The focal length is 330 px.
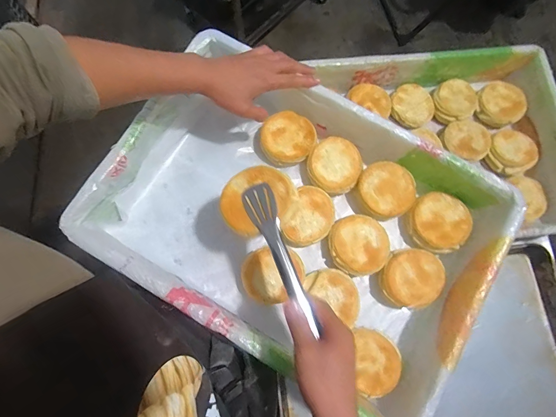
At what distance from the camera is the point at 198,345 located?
45.6 cm

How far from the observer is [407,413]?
461 millimetres

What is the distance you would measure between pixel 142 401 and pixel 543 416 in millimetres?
790

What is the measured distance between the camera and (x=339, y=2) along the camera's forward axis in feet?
6.77

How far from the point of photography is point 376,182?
57.2 centimetres

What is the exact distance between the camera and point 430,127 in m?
0.79

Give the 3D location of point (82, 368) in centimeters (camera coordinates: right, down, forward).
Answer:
(-14.0, 11.5, 23.6)

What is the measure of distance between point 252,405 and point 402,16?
2.20 metres

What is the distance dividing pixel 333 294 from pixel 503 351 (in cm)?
44.4

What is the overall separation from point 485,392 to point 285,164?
62.4 cm

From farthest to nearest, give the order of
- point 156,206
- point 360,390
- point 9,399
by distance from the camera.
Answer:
point 156,206, point 360,390, point 9,399

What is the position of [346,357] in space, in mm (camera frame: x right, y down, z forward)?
(77, 166, 367)

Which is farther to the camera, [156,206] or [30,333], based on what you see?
[156,206]

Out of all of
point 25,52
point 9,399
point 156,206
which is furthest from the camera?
point 156,206

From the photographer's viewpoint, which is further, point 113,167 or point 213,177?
point 213,177

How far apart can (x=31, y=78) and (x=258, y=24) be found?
5.555ft

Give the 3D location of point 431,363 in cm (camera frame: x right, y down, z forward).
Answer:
(22.3, 22.5, 47.6)

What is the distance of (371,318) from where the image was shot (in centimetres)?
57.4

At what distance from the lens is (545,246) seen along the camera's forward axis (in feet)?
2.30

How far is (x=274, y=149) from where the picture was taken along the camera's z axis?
1.963ft

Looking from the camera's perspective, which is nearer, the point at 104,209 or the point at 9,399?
the point at 9,399

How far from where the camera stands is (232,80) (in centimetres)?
49.5

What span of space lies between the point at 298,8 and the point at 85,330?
1960 millimetres
